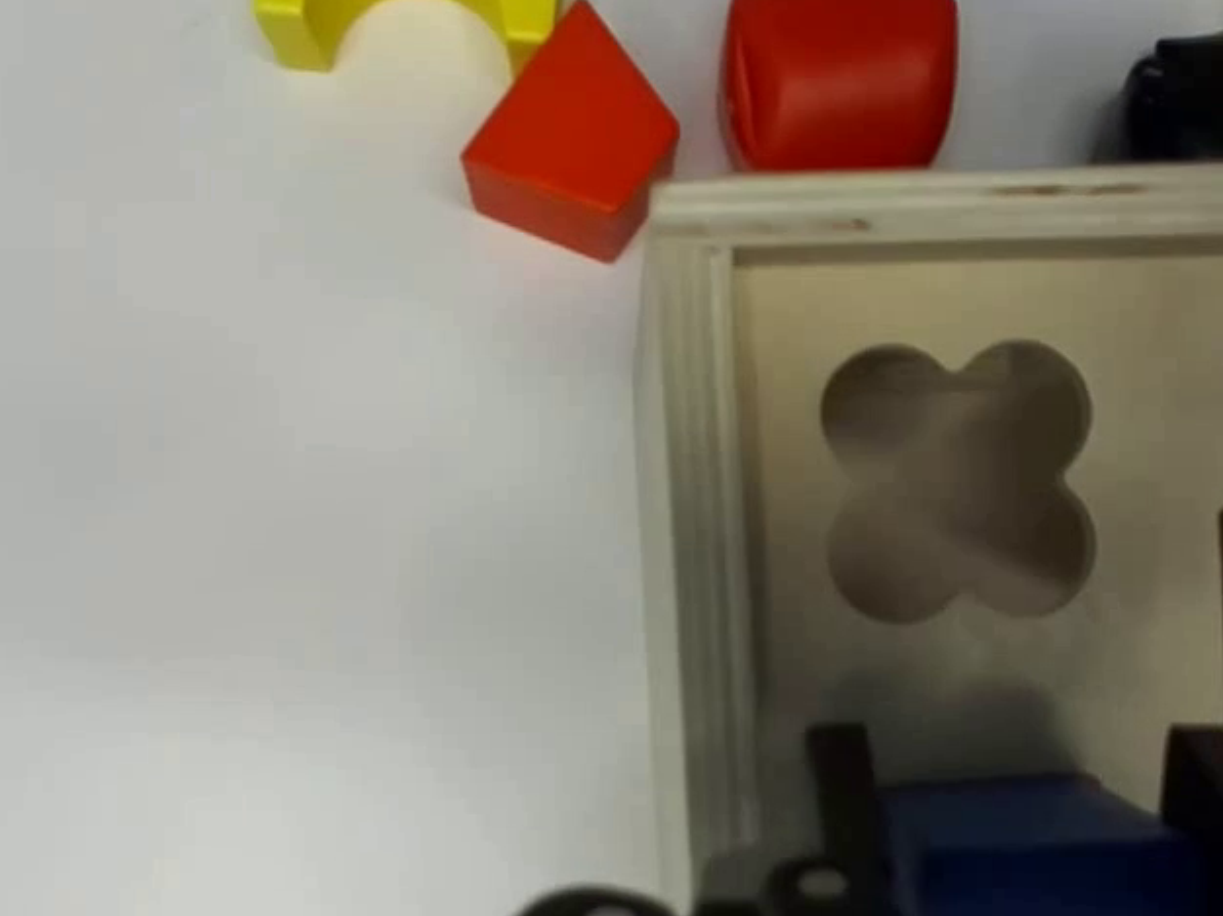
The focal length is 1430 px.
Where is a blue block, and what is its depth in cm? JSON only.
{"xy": [1050, 881], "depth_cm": 15.6}
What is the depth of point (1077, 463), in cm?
20.1
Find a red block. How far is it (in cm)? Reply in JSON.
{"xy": [573, 143], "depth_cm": 28.5}
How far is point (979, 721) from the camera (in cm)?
20.8
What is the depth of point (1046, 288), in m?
0.196
